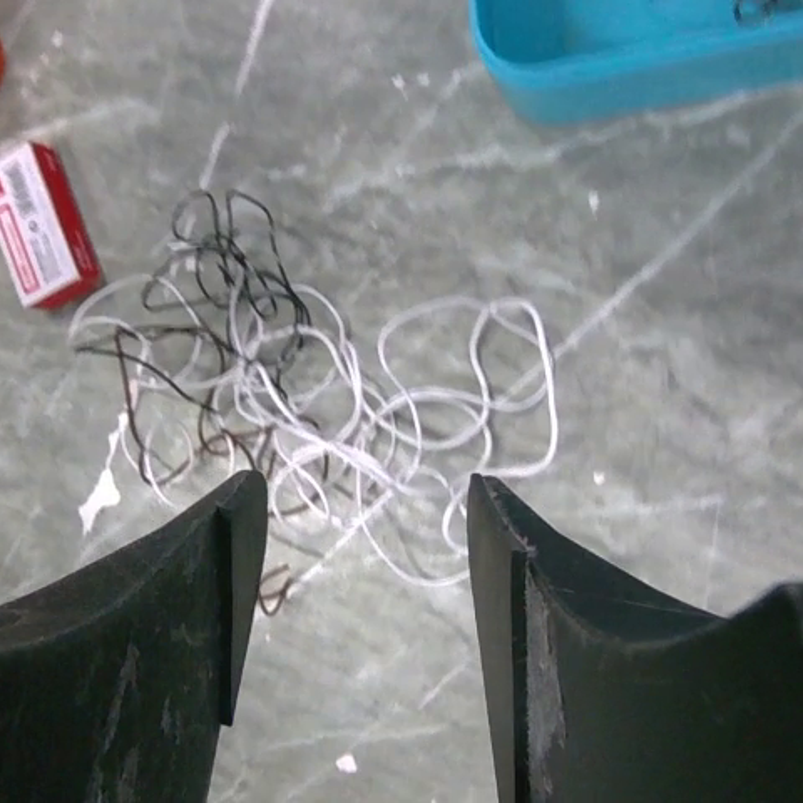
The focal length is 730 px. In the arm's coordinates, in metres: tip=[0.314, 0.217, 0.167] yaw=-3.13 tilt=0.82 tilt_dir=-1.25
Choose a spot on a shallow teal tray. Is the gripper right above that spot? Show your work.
Shallow teal tray: pixel (591, 59)
Spot straight below the gripper: (501, 408)
Error right in the picture: about 0.036 m
Error up in the picture: about 0.116 m
Picture right, in the arm's axes = (cos(yaw), sin(yaw)) = (cos(-3.13), sin(-3.13)) = (-1.000, -0.012)
Picture up, in the arm's axes = (-sin(yaw), cos(yaw)) = (0.012, -1.000)
Move = error right * picture right + error up * picture up = 0.036 * (-1.000, -0.012) + 0.116 * (0.012, -1.000) = (-0.035, -0.116) m
New position = tip + move = (0.314, 0.217) + (-0.035, -0.116) = (0.279, 0.101) m
Distance to move = sqrt((-0.035)^2 + (-0.116)^2) = 0.121 m
Lined up (within 0.02 m)? 0.121 >= 0.02, so no
